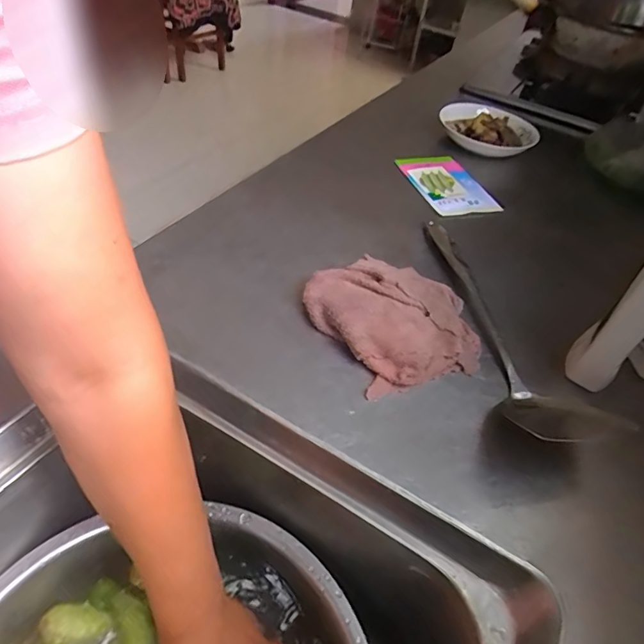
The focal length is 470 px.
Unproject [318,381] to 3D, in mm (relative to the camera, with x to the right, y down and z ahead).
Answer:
(-3, 55, 436)

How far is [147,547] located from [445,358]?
29.8 centimetres

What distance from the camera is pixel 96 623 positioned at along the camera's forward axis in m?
0.41

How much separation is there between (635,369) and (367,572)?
1.130 feet

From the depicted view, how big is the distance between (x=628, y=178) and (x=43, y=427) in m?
0.90

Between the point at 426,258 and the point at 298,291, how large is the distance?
0.18 meters

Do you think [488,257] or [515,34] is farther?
[515,34]

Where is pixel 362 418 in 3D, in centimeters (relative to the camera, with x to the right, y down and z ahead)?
(3.5, 8.4, 41.0)

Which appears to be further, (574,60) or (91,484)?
(574,60)

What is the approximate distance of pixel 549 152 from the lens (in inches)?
35.66

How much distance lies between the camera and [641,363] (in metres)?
0.49

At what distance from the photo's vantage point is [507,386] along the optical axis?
45.8 cm

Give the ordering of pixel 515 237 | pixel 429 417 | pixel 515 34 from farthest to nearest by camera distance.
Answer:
pixel 515 34 > pixel 515 237 > pixel 429 417

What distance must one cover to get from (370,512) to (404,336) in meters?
0.16

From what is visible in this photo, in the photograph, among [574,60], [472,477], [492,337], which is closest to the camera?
[472,477]

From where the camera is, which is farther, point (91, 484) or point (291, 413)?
point (291, 413)

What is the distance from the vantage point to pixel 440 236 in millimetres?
600

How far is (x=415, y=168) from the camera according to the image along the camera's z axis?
0.75 m

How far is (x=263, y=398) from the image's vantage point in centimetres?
40.8

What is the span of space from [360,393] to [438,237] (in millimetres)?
271

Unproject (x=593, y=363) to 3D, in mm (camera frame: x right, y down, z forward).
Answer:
(256, 40, 443)

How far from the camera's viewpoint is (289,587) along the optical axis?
44.6cm

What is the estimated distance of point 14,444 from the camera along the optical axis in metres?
0.37
